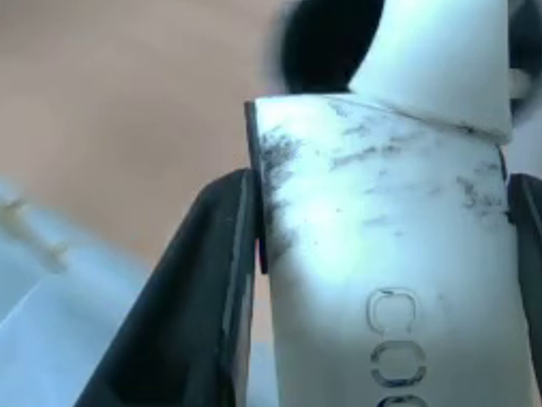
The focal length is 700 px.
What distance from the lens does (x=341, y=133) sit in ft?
0.462

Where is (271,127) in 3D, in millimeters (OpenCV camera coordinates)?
(0, -16, 145)

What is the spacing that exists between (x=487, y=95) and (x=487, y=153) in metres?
0.012

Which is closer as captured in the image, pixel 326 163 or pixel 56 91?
pixel 326 163

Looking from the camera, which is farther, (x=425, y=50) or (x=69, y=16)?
(x=69, y=16)

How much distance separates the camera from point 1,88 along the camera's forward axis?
724mm

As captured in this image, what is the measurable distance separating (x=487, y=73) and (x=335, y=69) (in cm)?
25.4

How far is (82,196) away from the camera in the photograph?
618 mm

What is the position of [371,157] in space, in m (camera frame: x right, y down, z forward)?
(0.020, -0.009, 0.138)

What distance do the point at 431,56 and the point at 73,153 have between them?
1.814ft

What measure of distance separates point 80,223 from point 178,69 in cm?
18.3

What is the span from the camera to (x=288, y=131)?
144 mm

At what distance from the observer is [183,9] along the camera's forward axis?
74.0 centimetres

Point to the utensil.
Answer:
(401, 365)

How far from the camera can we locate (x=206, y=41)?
0.703 meters

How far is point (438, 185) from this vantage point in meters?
0.134

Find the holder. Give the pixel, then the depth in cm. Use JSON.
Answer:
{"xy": [320, 33], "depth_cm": 38.4}

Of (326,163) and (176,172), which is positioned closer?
(326,163)

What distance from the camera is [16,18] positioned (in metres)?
0.789
